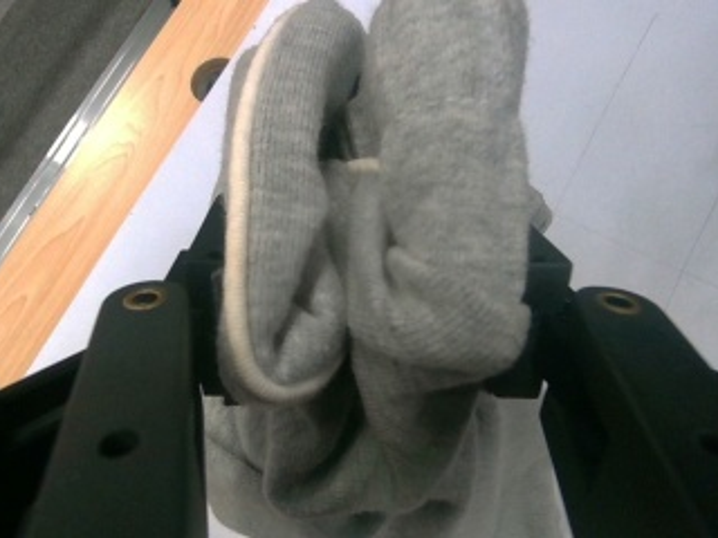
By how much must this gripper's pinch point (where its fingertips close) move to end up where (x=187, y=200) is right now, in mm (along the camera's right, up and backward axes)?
(-140, 52, -288)

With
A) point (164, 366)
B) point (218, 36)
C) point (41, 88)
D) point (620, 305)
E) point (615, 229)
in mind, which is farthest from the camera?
point (41, 88)

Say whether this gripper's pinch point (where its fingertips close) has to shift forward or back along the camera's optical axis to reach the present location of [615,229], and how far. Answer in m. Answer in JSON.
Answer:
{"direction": "forward", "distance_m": 0.253}

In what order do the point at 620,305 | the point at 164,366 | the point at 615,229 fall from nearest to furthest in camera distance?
the point at 164,366 < the point at 620,305 < the point at 615,229

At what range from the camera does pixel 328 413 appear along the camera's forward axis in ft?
0.296

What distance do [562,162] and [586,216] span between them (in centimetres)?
4.5

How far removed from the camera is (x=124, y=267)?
38.7 centimetres

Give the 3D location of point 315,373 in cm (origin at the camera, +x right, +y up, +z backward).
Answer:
(-0.8, -1.8, -8.2)

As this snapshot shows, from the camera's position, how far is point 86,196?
1.405 ft

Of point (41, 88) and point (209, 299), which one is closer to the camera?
point (209, 299)

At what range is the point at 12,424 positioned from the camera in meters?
0.066

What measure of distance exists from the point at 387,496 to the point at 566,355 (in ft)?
0.141

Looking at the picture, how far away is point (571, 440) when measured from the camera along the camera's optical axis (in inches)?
3.10

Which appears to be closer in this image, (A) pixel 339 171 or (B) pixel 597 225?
(A) pixel 339 171

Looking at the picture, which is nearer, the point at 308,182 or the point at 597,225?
the point at 308,182

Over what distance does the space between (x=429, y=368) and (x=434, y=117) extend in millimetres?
39

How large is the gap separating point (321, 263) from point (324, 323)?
1.0 centimetres

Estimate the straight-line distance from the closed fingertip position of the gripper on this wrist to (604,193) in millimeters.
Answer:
321

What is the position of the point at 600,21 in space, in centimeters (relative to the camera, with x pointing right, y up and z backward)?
(19.1, 19.7, -40.0)

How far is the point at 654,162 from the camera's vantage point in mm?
370

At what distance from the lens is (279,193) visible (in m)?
0.078

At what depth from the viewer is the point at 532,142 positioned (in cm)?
38.1

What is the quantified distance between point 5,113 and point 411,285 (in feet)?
5.066

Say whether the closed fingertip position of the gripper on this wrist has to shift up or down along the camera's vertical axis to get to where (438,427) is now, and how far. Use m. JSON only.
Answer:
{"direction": "down", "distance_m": 0.033}

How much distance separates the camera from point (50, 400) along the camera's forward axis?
0.071 m

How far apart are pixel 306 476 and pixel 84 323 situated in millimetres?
357

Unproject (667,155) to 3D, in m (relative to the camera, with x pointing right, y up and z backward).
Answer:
(0.224, 0.083, -0.370)
